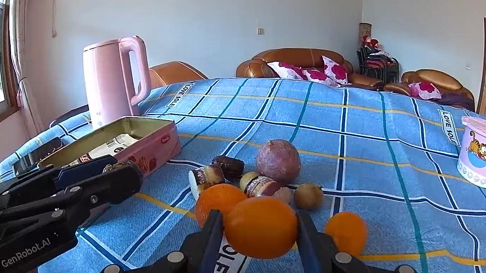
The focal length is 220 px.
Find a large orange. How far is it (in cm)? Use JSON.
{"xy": [261, 227], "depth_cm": 10.2}
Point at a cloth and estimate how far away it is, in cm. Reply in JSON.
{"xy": [382, 158], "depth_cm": 27.1}
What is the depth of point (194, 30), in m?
2.12
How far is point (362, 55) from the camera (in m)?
3.32
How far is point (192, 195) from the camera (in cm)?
22.6
